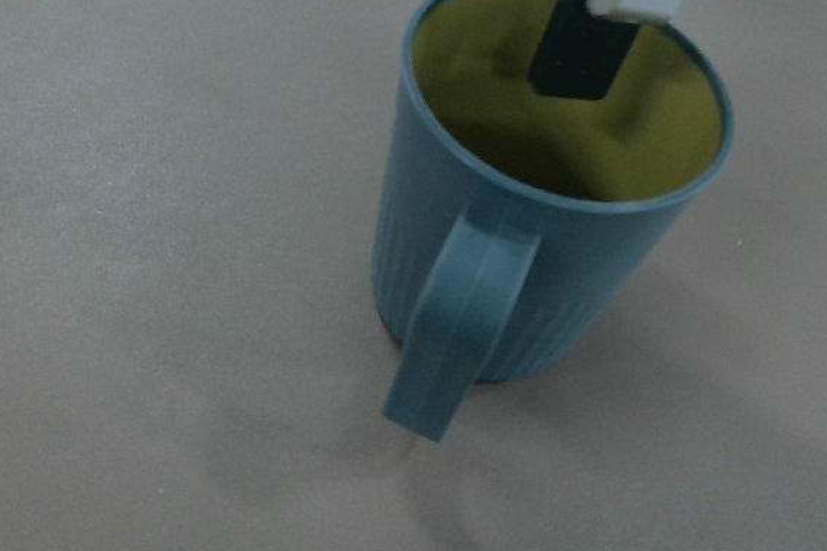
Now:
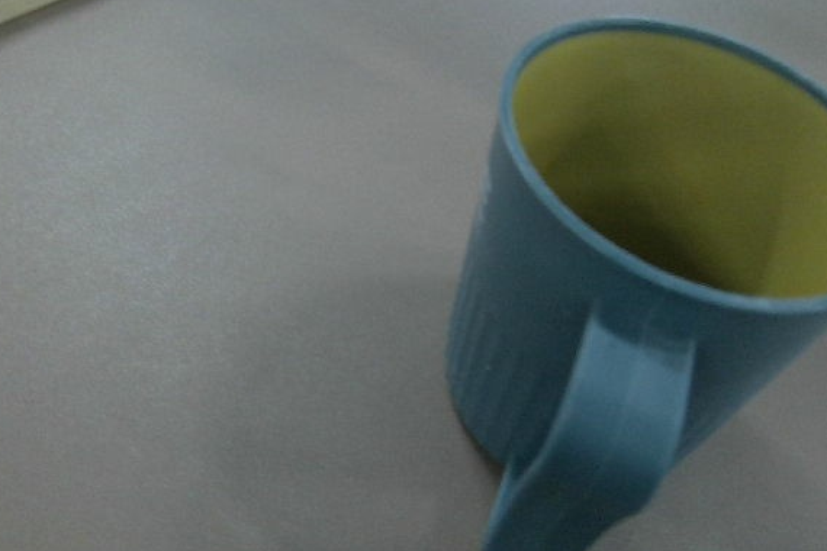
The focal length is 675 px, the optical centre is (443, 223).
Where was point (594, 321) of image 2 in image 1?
[461, 219]
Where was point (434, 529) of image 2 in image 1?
[351, 403]
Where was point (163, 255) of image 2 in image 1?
[123, 172]
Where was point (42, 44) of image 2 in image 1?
out of view
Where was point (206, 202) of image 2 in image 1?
[164, 125]
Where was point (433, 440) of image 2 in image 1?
[356, 332]
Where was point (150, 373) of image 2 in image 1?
[110, 271]
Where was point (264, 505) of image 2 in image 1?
[207, 380]
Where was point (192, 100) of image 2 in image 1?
[152, 32]
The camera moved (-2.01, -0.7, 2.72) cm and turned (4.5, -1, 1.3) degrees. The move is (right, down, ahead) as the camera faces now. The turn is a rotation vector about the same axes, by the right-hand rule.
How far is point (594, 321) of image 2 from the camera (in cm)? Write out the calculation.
Match in image 1: (461, 219)
Lens distortion: small
With the camera's turn undone = (461, 219) rotated by (-4.5, 1, -1.3) degrees = (473, 272)
Disparity in x = 473 - 594 = -121 px
Pixels from centre = 473 - 443 = 30 px
Depth = (focal length × move right - pixels from centre × move ahead) / disparity = (675 × (-2.01) - 30 × 2.72) / (-121) = (-1356.75 - 81.6) / (-121) = -1438.35 / (-121) = 11.9 cm
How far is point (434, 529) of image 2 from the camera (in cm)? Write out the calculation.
Match in image 1: (351, 403)
Lens distortion: small
With the camera's turn undone = (351, 403) rotated by (-4.5, 1, -1.3) degrees = (366, 463)
Disparity in x = 366 - 434 = -68 px
Pixels from centre = 366 - 443 = -77 px
Depth = (focal length × move right - pixels from centre × move ahead) / disparity = (675 × (-2.01) - (-77) × 2.72) / (-68) = (-1356.75 - (-209.44)) / (-68) = -1147.31 / (-68) = 16.9 cm
